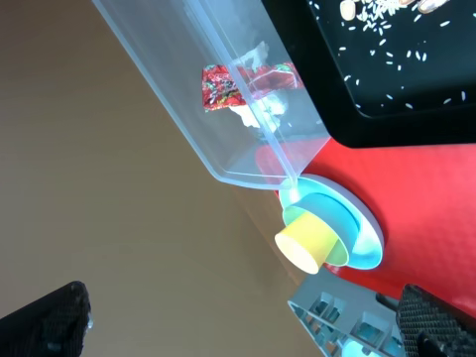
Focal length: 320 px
The yellow cup near (306, 241) — how wide is it in reality? Round it. -> 7 centimeters
How far is the light blue plate near (366, 257) from the yellow cup near (306, 241)? Round it. -> 11 centimeters
